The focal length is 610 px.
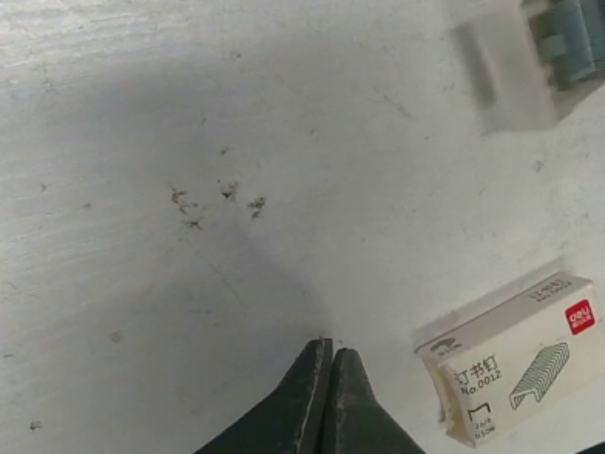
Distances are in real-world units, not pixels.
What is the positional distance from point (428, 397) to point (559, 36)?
10.6 centimetres

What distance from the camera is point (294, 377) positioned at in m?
0.12

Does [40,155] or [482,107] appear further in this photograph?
[482,107]

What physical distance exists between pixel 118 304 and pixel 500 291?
0.352 feet

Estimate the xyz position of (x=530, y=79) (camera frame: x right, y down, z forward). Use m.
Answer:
(0.060, -0.039, 0.160)

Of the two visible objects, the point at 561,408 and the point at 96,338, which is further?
the point at 561,408

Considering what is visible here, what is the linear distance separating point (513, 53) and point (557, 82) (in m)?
0.01

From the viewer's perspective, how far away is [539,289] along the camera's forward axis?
6.91 inches

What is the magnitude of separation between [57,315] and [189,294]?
0.098ft

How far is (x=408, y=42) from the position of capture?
0.15 m

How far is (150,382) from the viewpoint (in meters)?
0.15

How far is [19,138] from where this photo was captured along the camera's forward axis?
134 millimetres

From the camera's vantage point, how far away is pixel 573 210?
0.583 feet

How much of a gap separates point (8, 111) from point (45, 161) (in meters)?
0.01

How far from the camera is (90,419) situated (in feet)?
0.49

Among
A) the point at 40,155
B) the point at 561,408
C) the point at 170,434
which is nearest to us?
the point at 40,155

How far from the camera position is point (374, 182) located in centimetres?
15.8

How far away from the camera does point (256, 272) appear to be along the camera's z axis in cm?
15.4

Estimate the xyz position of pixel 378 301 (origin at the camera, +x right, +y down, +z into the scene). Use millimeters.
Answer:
(21, 21, 166)

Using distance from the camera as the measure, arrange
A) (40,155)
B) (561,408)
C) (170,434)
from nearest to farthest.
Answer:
1. (40,155)
2. (170,434)
3. (561,408)

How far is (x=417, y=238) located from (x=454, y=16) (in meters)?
0.06

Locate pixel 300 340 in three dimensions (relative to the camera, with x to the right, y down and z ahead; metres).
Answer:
(-0.001, 0.031, 0.162)
